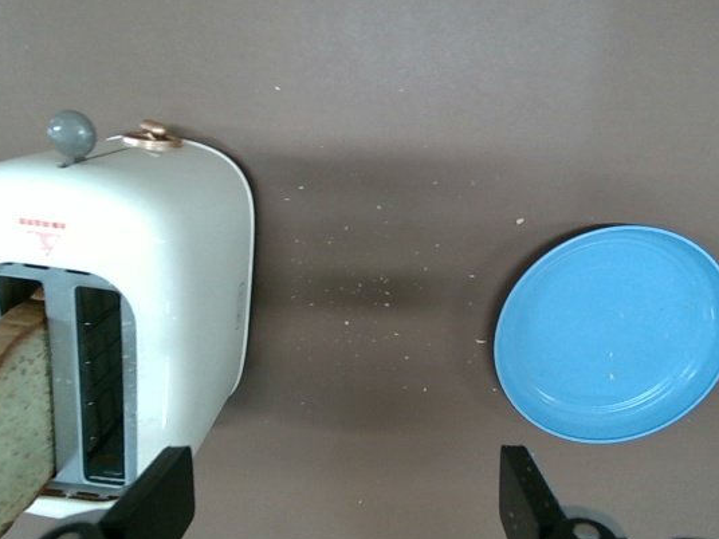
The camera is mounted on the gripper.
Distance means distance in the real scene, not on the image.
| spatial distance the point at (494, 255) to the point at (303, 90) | 0.200 m. |
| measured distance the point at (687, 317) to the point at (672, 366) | 0.048 m. |
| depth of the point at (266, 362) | 0.471 m. |
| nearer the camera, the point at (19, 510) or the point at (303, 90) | The point at (19, 510). |
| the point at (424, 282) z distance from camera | 0.438 m. |
